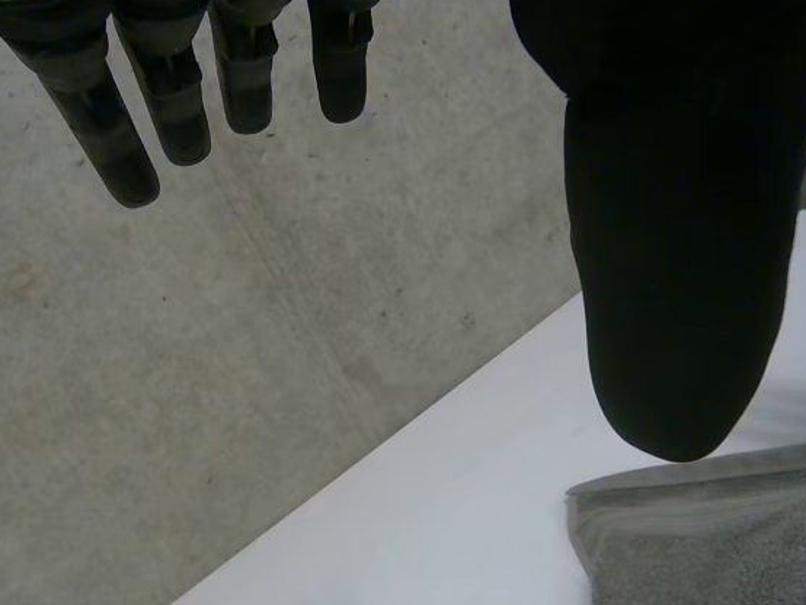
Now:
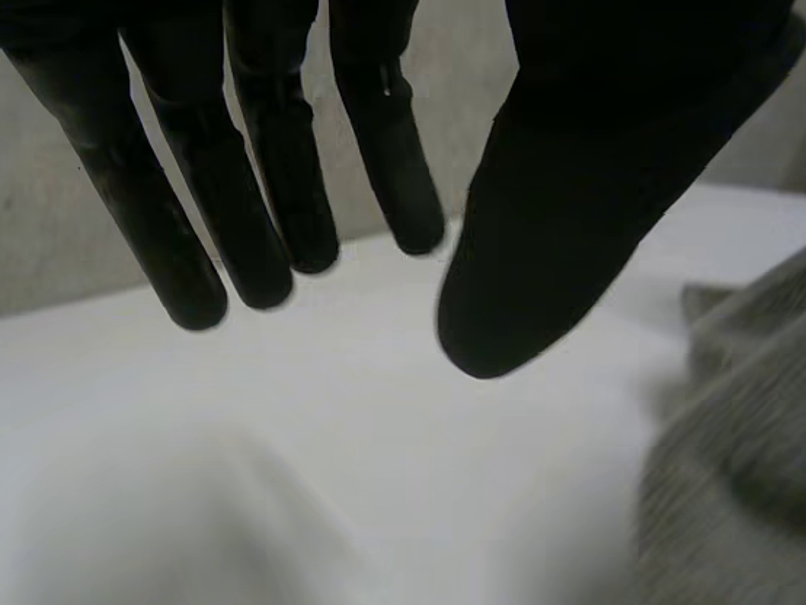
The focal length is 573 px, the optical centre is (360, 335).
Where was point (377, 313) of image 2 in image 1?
[491, 477]
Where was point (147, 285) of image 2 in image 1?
[313, 495]
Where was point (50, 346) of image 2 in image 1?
[277, 578]
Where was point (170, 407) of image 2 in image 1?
out of view
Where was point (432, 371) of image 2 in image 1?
[548, 527]
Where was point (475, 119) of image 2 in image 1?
[501, 263]
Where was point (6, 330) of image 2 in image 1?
[239, 571]
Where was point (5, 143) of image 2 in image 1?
[196, 444]
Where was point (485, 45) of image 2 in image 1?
[486, 209]
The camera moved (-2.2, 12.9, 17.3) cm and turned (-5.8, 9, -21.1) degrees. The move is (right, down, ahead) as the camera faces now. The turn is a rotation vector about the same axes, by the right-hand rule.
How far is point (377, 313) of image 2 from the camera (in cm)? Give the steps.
Same point in image 1: (491, 477)
Lens distortion: small
With the camera's turn undone = (491, 477) rotated by (5.8, -9, 21.1) degrees = (352, 436)
Shift in y = 436 - 313 = 123 px
Pixels from centre = 436 - 335 = 101 px
Depth = (focal length * move down - pixels from centre * move ahead) / shift = (573 * 12.9 - 101 * 17.3) / 123 = (7391.7 - 1747.3) / 123 = 5644.4 / 123 = 45.9 cm
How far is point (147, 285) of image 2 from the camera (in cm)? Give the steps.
Same point in image 1: (313, 495)
Lens distortion: small
With the camera's turn undone = (313, 495) rotated by (5.8, -9, 21.1) degrees = (179, 395)
Shift in y = 395 - 285 = 110 px
Pixels from centre = 395 - 335 = 60 px
Depth = (focal length * move down - pixels from centre * move ahead) / shift = (573 * 12.9 - 60 * 17.3) / 110 = (7391.7 - 1038) / 110 = 6353.7 / 110 = 57.8 cm
